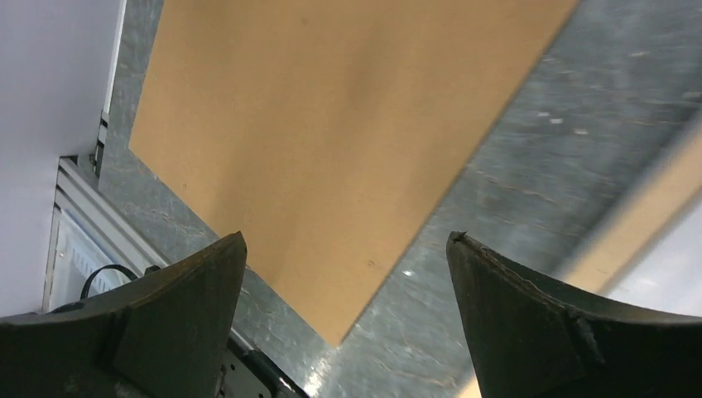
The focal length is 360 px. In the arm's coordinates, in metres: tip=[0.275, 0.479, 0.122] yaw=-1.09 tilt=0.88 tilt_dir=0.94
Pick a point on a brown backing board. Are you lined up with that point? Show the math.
Brown backing board: pixel (323, 104)
Spot straight below the gripper: (419, 208)
Error right in the picture: about -0.073 m
Error up in the picture: about 0.072 m
Picture right, in the arm's axes = (cos(yaw), sin(yaw)) = (cos(-1.09), sin(-1.09)) = (0.462, -0.887)
Picture up, in the arm's axes = (-sin(yaw), cos(yaw)) = (0.887, 0.462)
Move = error right * picture right + error up * picture up = -0.073 * (0.462, -0.887) + 0.072 * (0.887, 0.462) = (0.030, 0.098) m
Target = tip + move = (0.275, 0.479) + (0.030, 0.098) = (0.305, 0.577) m
Distance to move = sqrt(0.030^2 + 0.098^2) = 0.102 m
Lined up (within 0.02 m)? 0.102 >= 0.02, so no
